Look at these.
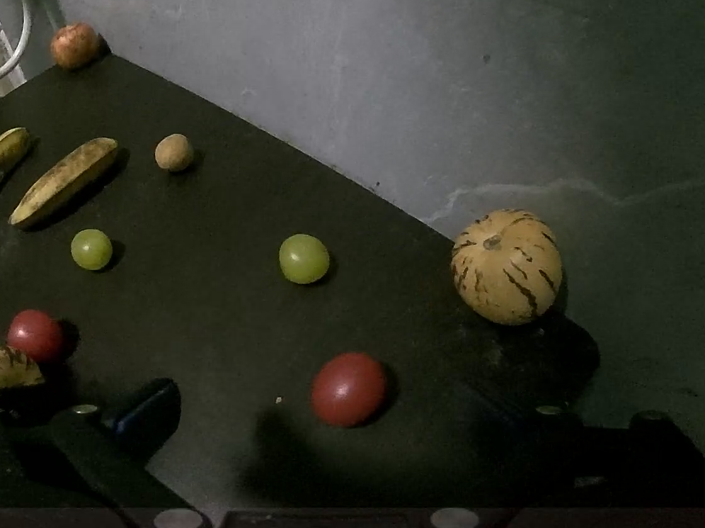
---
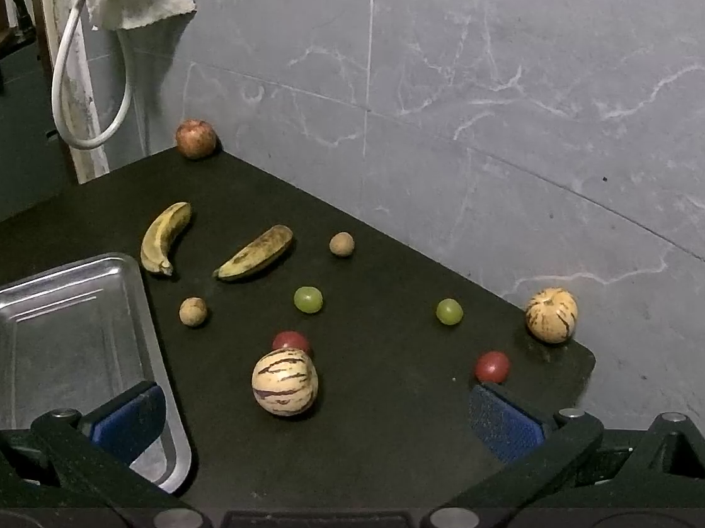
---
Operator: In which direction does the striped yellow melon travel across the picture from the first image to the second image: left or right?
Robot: left
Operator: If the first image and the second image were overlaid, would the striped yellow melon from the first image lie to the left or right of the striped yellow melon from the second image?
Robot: right
